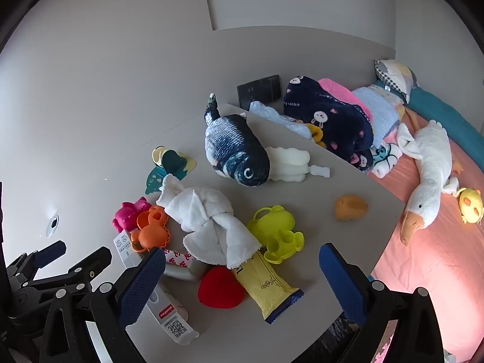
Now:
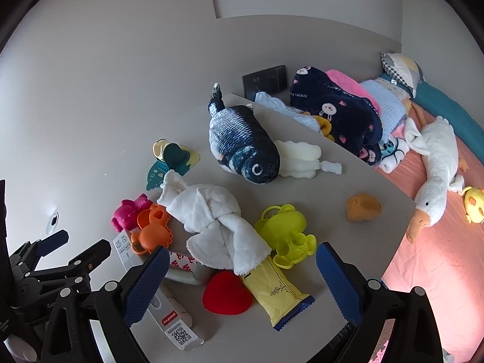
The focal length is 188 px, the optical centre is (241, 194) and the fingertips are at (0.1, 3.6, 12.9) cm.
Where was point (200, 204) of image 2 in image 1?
[196, 204]
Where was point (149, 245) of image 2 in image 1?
[148, 244]
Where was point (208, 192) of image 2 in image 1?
[203, 194]
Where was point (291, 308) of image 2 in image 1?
[282, 301]
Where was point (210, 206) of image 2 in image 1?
[205, 206]
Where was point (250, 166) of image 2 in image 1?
[242, 170]
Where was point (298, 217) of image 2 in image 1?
[287, 217]
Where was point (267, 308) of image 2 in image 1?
[259, 301]
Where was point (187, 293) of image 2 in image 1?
[183, 288]
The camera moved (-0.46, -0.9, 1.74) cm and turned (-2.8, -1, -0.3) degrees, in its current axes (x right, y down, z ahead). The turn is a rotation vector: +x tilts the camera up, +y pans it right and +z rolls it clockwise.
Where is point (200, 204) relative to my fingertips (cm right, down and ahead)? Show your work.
Same point in image 1: (196, 204)
Lens distortion: small
Without the rotation = (196, 204) rotated by (2.8, 1, 0.3) degrees = (199, 195)
Disparity in y = 195 - 204 = -9 px, too small to triangulate
Depth by eye ≈ 17.5 cm
Right of the camera = (x - centre x) × depth / focal length = (200 - 241) × 17.5 / 188 = -3.8 cm
Down from the camera = (y - centre y) × depth / focal length = (204 - 194) × 17.5 / 188 = 0.9 cm
Offset = (right, down, depth) - fingertips = (-3.8, 0.9, 17.5) - (0.1, 3.6, 12.9) = (-3.9, -2.7, 4.6) cm
Would the fingertips close on that exact spot? no
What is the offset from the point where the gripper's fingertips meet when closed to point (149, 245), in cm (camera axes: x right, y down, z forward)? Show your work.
Same point in image 1: (148, 244)
Lens distortion: large, but it has little effect on this depth
Without the rotation = (148, 244) rotated by (2.8, 1, 0.3) degrees = (153, 233)
Disparity in y = 233 - 245 = -12 px
Pixels from centre = 233 - 194 = 39 px
Depth = (focal length × move down - pixels from centre × move ahead) / disparity = (188 × (-0.9) - 39 × 1.74) / (-12) = (-169.2 - 67.86) / (-12) = -237.06 / (-12) = 19.8 cm
Right of the camera ≈ -10.9 cm
Down from the camera ≈ 6.0 cm
Offset = (right, down, depth) - fingertips = (-10.9, 6.0, 19.8) - (0.1, 3.6, 12.9) = (-11.0, 2.4, 6.9) cm
Would the fingertips close on that exact spot? no
